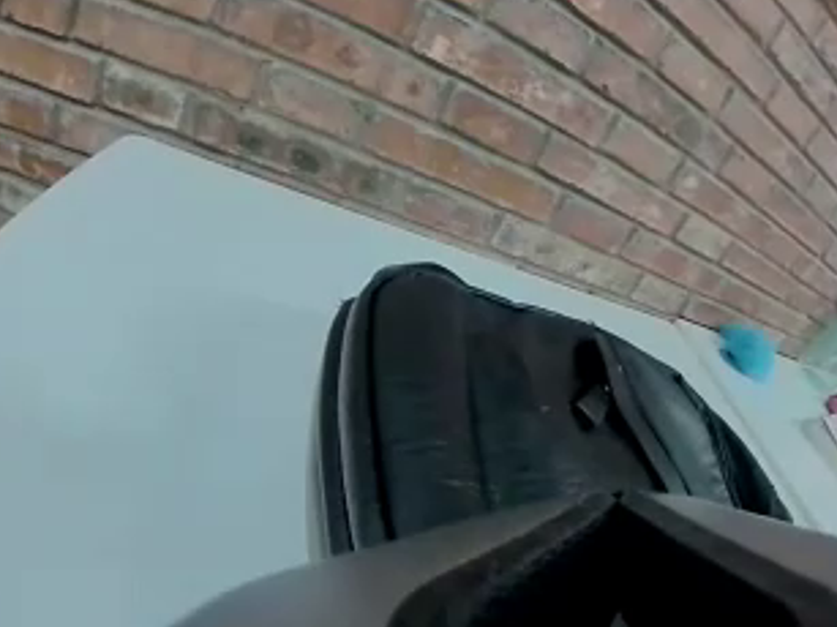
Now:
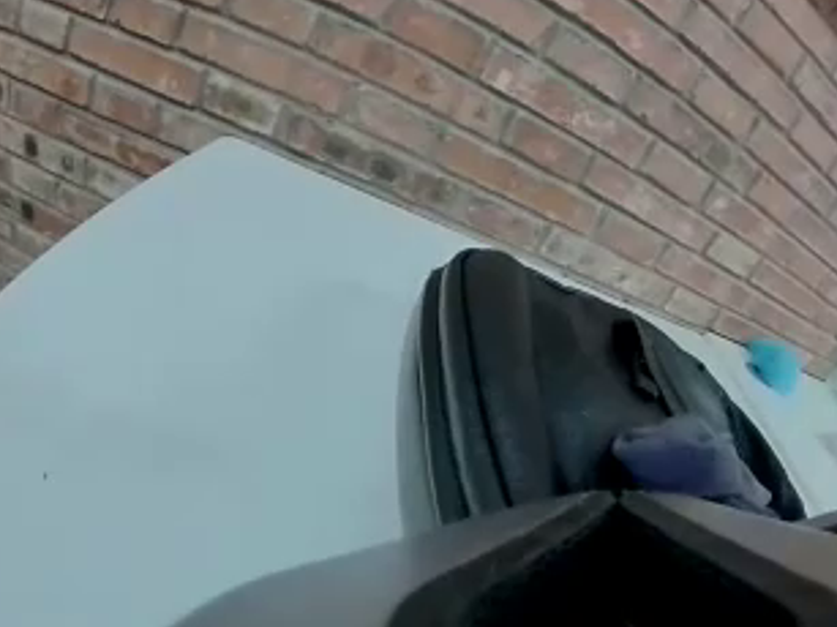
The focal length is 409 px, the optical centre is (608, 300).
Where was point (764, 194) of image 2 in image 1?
[737, 172]
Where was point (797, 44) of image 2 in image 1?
[775, 7]
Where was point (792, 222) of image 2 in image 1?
[766, 200]
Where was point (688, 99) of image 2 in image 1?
[655, 67]
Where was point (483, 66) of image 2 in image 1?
[416, 33]
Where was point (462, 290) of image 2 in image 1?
[369, 331]
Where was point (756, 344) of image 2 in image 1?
[729, 329]
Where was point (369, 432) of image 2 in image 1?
[295, 494]
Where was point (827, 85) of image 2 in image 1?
[806, 53]
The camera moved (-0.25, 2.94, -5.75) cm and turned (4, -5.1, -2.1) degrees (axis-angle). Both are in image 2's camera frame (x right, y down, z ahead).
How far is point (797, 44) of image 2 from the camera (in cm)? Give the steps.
Match in image 1: (775, 7)
Lens distortion: too large to triangulate
Depth by eye ~ 50.9 cm
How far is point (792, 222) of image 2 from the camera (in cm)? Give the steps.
Match in image 1: (766, 200)
Lens distortion: too large to triangulate
Depth by eye ~ 69.0 cm
